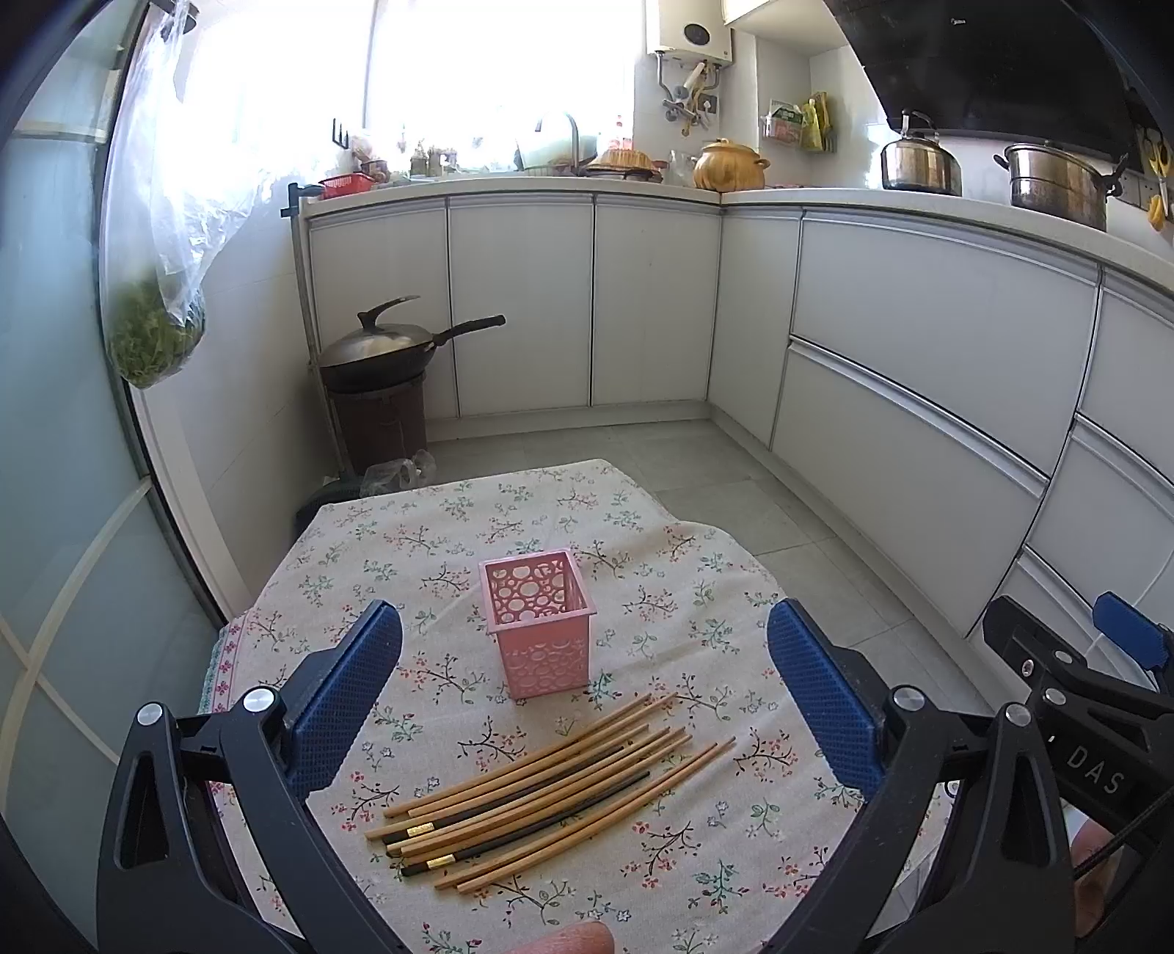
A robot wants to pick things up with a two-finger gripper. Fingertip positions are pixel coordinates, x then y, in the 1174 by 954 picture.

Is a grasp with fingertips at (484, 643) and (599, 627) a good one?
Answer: Yes

